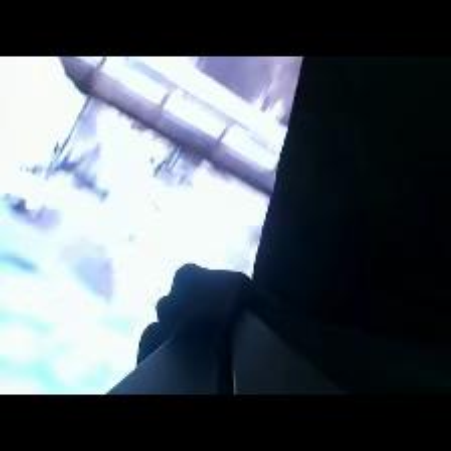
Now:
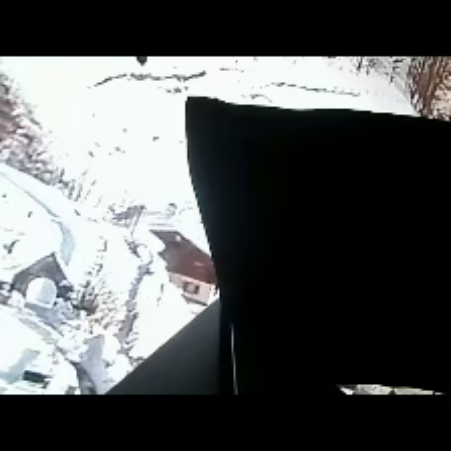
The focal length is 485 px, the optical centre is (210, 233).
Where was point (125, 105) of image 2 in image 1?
out of view
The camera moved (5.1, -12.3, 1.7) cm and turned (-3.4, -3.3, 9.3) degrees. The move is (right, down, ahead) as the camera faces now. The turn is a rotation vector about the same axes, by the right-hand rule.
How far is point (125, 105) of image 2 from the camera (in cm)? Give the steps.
In image 1: out of view, so can't triangulate
Depth by eye ≈ 26.9 cm
